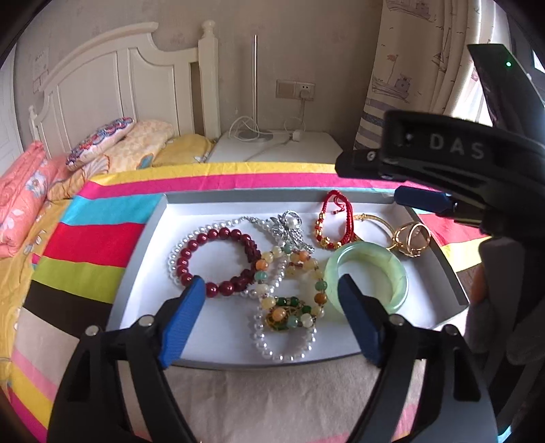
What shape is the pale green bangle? The pale green bangle is a round ring.
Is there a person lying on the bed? No, nobody is.
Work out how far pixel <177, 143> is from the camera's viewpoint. 0.793 m
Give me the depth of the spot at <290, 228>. 0.209 m
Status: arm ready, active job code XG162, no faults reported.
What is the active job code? The active job code is XG162.
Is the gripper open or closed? The gripper is open, with a gap between its two fingers.
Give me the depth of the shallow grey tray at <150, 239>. 0.179 m
